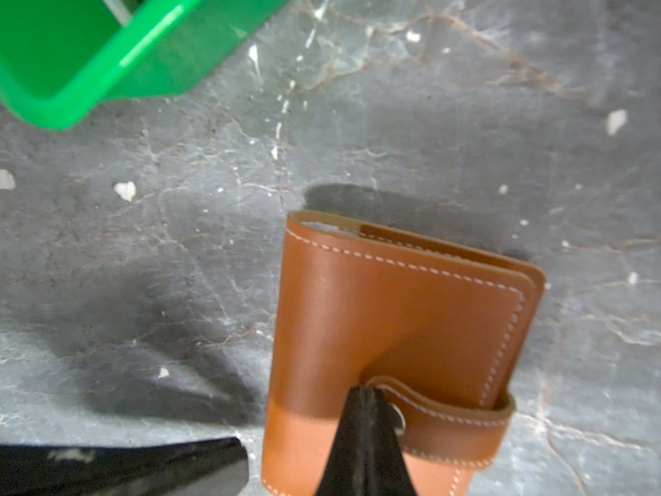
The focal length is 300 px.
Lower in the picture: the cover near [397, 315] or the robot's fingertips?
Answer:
The robot's fingertips.
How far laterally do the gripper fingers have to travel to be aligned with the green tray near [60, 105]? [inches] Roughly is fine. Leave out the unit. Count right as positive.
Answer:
-2
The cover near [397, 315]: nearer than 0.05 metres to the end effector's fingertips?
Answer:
Yes.
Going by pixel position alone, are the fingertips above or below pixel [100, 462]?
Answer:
Above.
